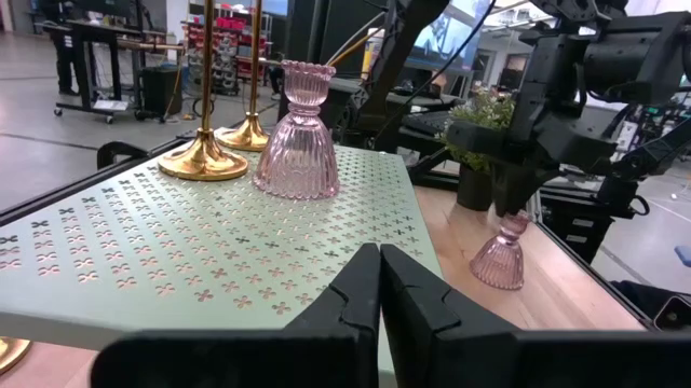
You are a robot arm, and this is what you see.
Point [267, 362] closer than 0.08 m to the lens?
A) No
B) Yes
B
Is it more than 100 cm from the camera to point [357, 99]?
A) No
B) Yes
A
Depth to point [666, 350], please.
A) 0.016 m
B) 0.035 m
B
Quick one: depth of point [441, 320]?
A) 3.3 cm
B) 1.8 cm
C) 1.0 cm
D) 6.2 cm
D
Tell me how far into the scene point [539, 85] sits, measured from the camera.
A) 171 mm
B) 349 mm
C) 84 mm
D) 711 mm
B
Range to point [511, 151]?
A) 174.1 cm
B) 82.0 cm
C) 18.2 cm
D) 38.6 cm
D
